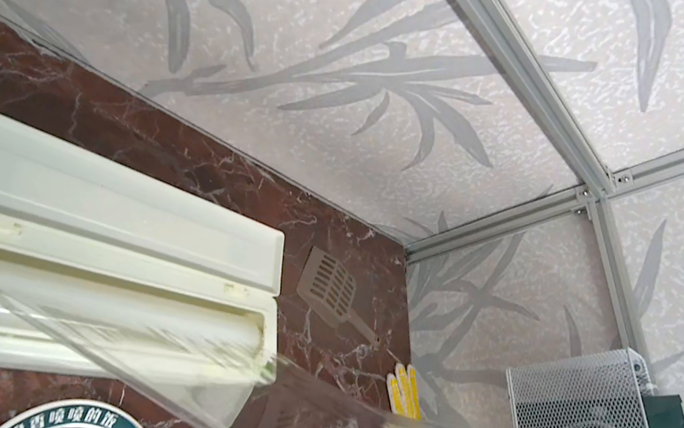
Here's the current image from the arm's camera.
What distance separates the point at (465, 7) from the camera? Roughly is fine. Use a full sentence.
Looking through the camera, the point at (465, 7) is about 48 centimetres away.
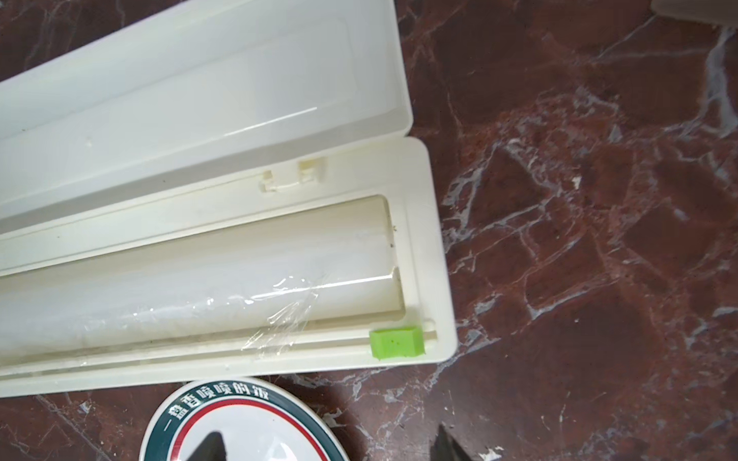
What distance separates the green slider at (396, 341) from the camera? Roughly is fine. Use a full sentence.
Looking through the camera, the green slider at (396, 341) is about 15 centimetres away.
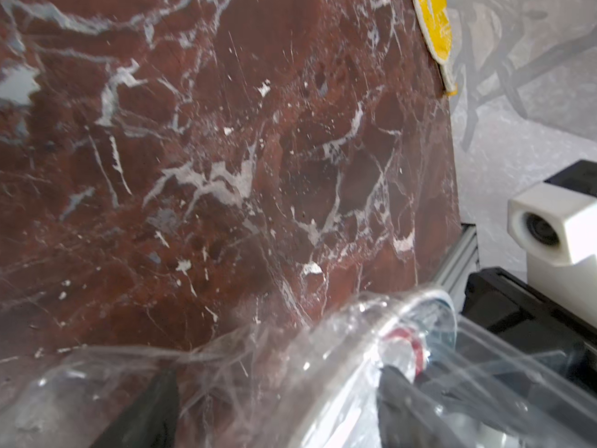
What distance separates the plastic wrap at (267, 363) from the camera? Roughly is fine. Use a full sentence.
Looking through the camera, the plastic wrap at (267, 363) is about 27 centimetres away.
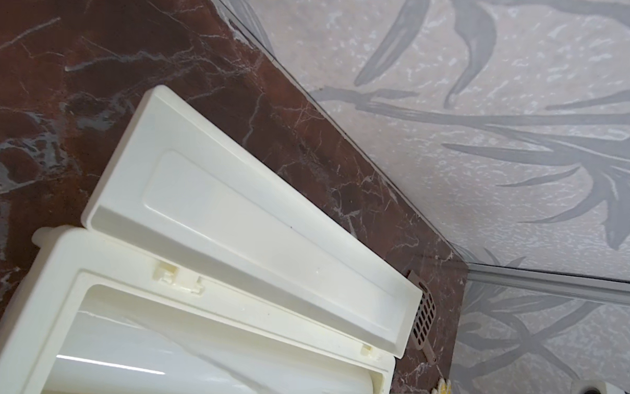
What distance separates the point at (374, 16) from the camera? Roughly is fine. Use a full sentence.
Looking through the camera, the point at (374, 16) is about 30 centimetres away.
